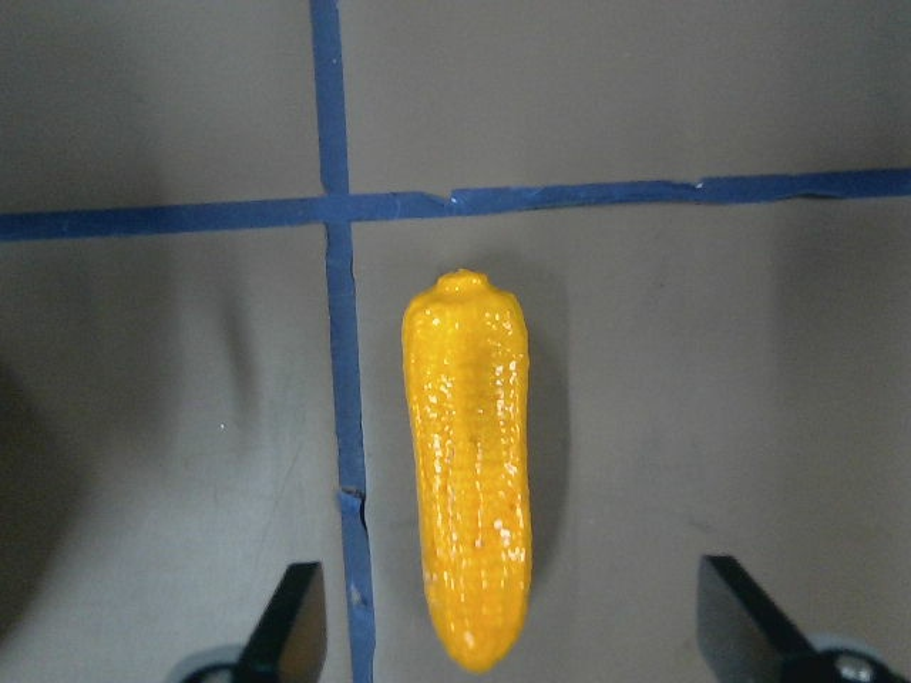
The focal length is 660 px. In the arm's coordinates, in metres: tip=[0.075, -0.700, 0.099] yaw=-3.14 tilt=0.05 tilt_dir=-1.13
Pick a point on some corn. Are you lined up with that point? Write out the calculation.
Corn: pixel (470, 485)
Where the gripper would land: (500, 518)
Offset right in the picture ≈ -0.009 m
Offset up in the picture ≈ 0.011 m
Picture right, in the arm's axes = (cos(yaw), sin(yaw)) = (cos(-3.14), sin(-3.14)) = (-1.000, -0.002)
Picture up, in the arm's axes = (-sin(yaw), cos(yaw)) = (0.002, -1.000)
Move = offset right × picture right + offset up × picture up = -0.009 × (-1.000, -0.002) + 0.011 × (0.002, -1.000) = (0.009, -0.011) m
Target = tip + move = (0.075, -0.700) + (0.009, -0.011) = (0.084, -0.711) m
Length of the move = √(0.009² + (-0.011)²) = 0.014 m
Lined up (within 0.02 m)? 0.014 < 0.02, so yes
